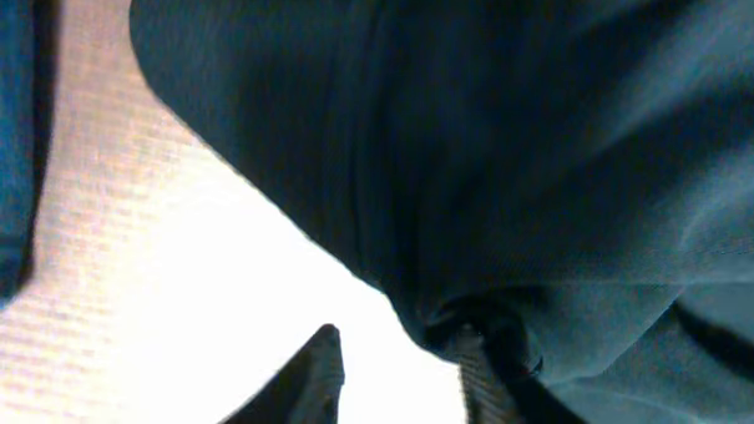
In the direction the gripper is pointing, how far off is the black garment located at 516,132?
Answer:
4.5 cm
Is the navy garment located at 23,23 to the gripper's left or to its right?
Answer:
left
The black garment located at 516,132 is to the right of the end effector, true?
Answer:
yes
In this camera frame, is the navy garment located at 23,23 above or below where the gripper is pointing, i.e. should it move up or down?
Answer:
up
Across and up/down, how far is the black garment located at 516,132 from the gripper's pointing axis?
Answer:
right 3.5 cm / up 3.8 cm
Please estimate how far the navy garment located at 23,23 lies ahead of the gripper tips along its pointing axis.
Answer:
3.7 cm
